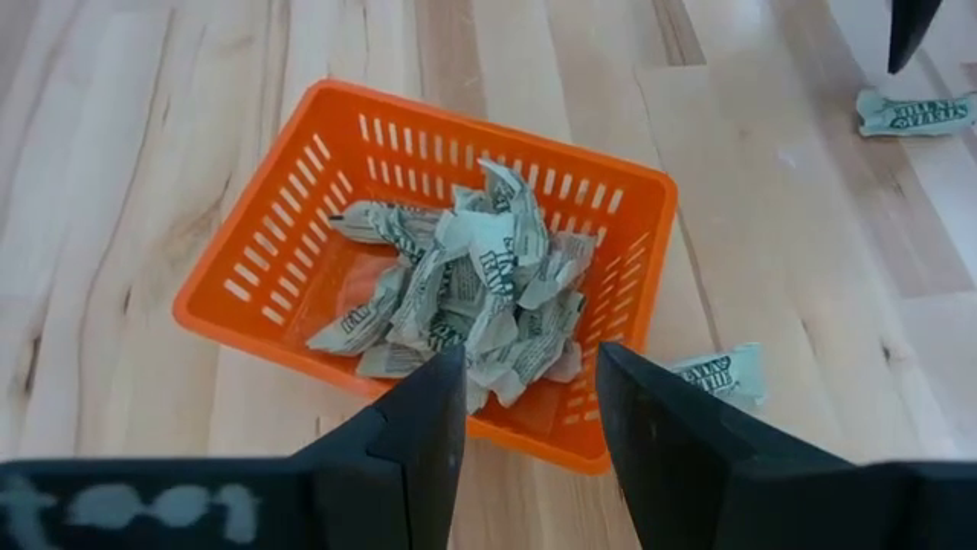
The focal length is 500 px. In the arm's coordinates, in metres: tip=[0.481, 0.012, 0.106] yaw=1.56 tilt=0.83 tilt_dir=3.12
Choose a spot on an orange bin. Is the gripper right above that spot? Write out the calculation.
Orange bin: at (368, 145)
Going straight down, the gripper lands at: (517, 445)
Error right in the picture ≈ -0.065 m
Error up in the picture ≈ 0.123 m
Picture right, in the arm's axes = (cos(yaw), sin(yaw)) = (cos(1.56), sin(1.56)) = (0.011, 1.000)
Picture up, in the arm's axes = (-sin(yaw), cos(yaw)) = (-1.000, 0.011)
Move = error right · picture right + error up · picture up = -0.065 · (0.011, 1.000) + 0.123 · (-1.000, 0.011) = (-0.124, -0.064) m
New position = tip + move = (0.481, 0.012) + (-0.124, -0.064) = (0.357, -0.052) m
Length of the move = √((-0.124)² + (-0.064)²) = 0.140 m
Lined up (within 0.02 m)? 0.140 ≥ 0.02, so no
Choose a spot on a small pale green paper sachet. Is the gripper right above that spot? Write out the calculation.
Small pale green paper sachet: at (938, 116)
Going straight down, the gripper lands at: (517, 445)
Error right in the picture ≈ 0.227 m
Error up in the picture ≈ 0.162 m
Picture right, in the arm's axes = (cos(yaw), sin(yaw)) = (cos(1.56), sin(1.56)) = (0.011, 1.000)
Picture up, in the arm's axes = (-sin(yaw), cos(yaw)) = (-1.000, 0.011)
Move = error right · picture right + error up · picture up = 0.227 · (0.011, 1.000) + 0.162 · (-1.000, 0.011) = (-0.160, 0.229) m
New position = tip + move = (0.481, 0.012) + (-0.160, 0.229) = (0.321, 0.241) m
Length of the move = √((-0.160)² + 0.229²) = 0.279 m
Lined up (within 0.02 m)? 0.279 ≥ 0.02, so no
